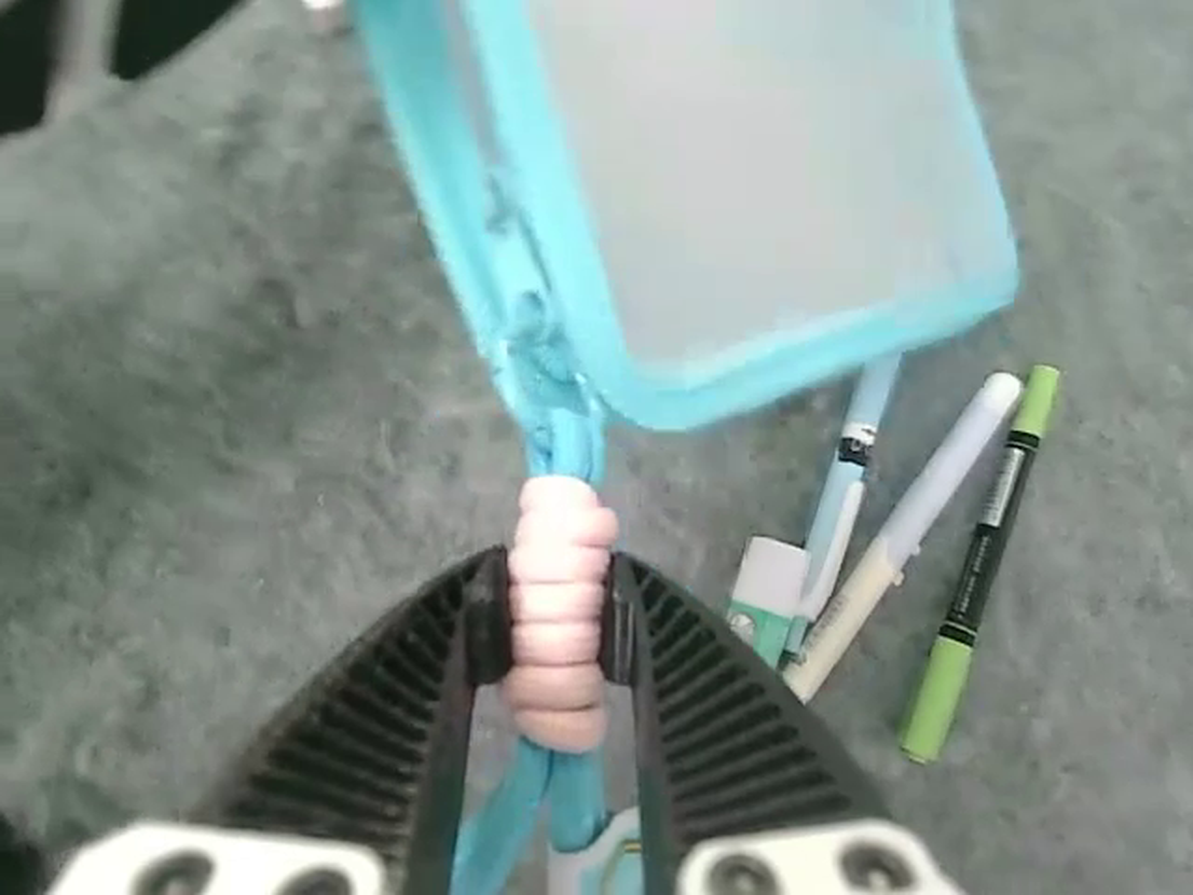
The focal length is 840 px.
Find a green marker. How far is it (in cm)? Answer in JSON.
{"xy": [972, 569], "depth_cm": 27.9}
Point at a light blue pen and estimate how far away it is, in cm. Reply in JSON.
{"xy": [852, 467], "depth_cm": 27.6}
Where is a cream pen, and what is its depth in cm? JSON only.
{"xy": [906, 528], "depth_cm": 27.7}
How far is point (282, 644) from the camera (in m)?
0.254
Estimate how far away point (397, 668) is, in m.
0.104
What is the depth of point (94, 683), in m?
0.246
